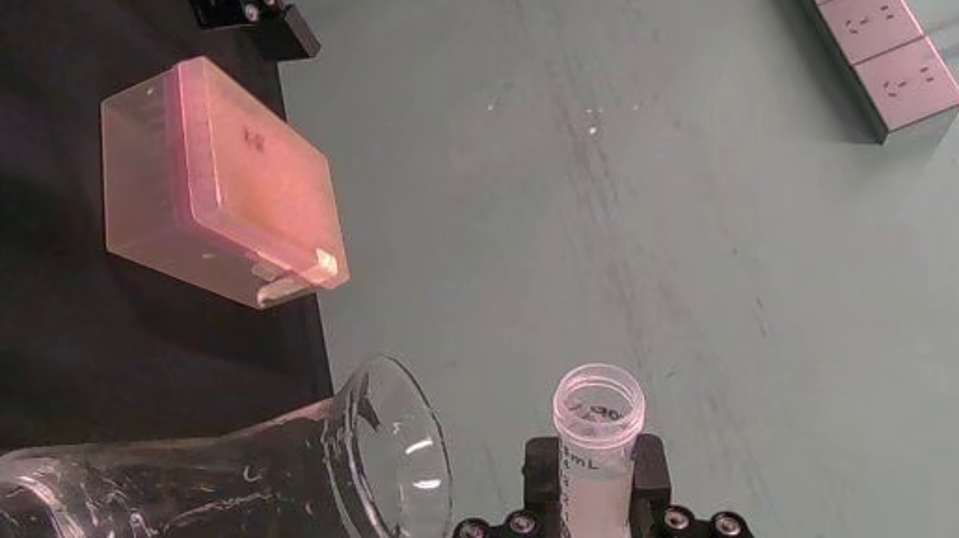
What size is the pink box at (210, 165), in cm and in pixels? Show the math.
Actual size ≈ 11.9 cm
Edge pixels: (190, 60), (235, 297)
Size in the image = √((235 − 190)² + (297 − 60)²) = 241 px
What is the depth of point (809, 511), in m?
0.679
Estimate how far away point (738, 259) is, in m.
0.775
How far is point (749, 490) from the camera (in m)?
0.698
